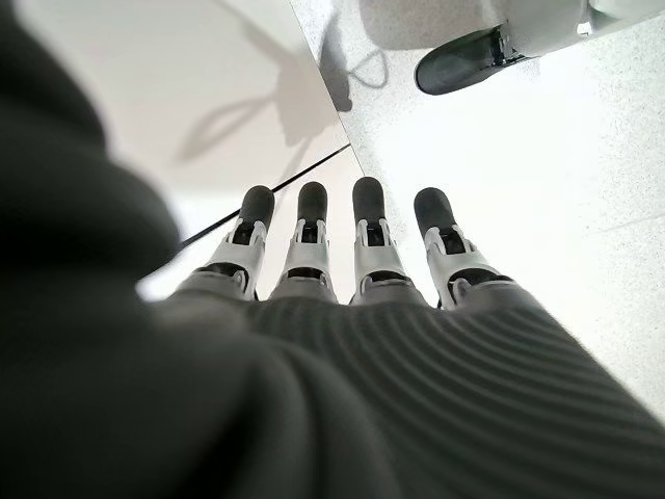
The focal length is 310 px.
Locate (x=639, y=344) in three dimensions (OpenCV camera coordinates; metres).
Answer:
(0.494, 0.138, 0.446)

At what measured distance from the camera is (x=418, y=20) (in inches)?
14.29

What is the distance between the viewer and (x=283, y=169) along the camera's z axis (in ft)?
0.83

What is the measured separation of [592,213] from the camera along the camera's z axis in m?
0.40

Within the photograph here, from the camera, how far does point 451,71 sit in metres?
0.36

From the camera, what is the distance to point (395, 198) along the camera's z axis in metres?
0.45

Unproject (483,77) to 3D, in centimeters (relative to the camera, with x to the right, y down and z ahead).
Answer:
(20.7, -20.2, 36.0)

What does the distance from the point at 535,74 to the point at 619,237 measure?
0.786ft

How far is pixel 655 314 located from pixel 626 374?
11.5 centimetres

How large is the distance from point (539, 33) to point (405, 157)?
18.4cm

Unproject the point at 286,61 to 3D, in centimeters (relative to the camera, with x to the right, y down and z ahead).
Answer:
(-1.8, -17.7, 29.0)

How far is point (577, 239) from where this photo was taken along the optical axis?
0.42m

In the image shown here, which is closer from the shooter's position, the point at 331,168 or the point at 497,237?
the point at 331,168

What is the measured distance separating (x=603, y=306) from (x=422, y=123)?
372 millimetres

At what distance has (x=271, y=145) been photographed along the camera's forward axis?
24.7cm

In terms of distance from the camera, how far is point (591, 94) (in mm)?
350

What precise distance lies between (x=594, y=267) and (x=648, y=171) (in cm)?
13.6

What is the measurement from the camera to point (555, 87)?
0.36 meters

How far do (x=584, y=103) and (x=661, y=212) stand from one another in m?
0.17
